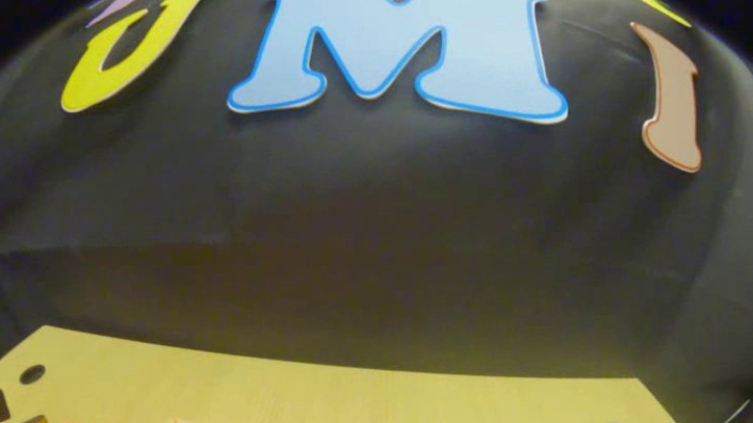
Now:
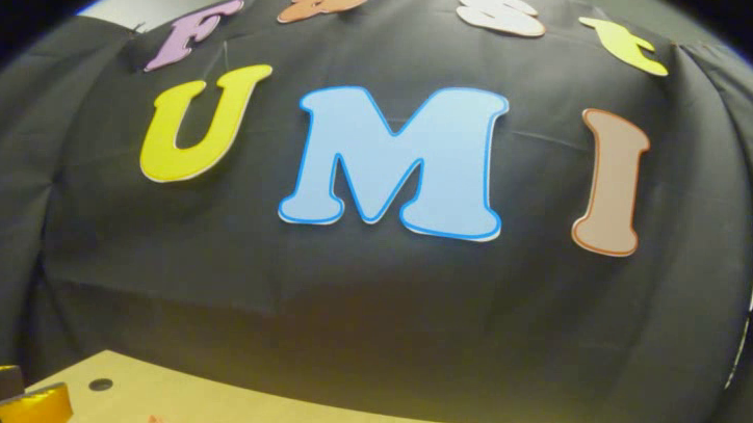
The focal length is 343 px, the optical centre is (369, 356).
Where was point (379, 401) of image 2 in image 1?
[392, 353]
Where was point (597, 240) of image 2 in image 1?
[666, 148]
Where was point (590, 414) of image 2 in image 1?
[645, 358]
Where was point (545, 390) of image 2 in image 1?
[604, 331]
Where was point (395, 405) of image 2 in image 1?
[415, 357]
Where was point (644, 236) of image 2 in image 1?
[705, 156]
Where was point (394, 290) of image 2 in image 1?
[411, 191]
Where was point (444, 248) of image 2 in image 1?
[487, 130]
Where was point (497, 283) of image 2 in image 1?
[555, 185]
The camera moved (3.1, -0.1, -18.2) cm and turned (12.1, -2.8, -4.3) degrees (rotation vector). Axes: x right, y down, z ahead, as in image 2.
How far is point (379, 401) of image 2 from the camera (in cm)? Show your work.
In image 1: (392, 353)
Lens distortion: small
With the camera's turn undone = (392, 353) rotated by (-12.1, 2.8, 4.3) degrees = (407, 429)
Disparity in x = 407 - 379 = 28 px
Pixels from centre = 407 - 369 = 38 px
Depth = (focal length * move right - pixels from centre * move ahead) / disparity = (343 * 3.1 - 38 * (-18.2)) / 28 = (1063.3 - (-691.6)) / 28 = 1754.9 / 28 = 62.7 cm
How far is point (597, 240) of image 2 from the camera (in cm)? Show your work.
In image 1: (666, 148)
Lens distortion: too large to triangulate
Estimated depth: about 44.6 cm
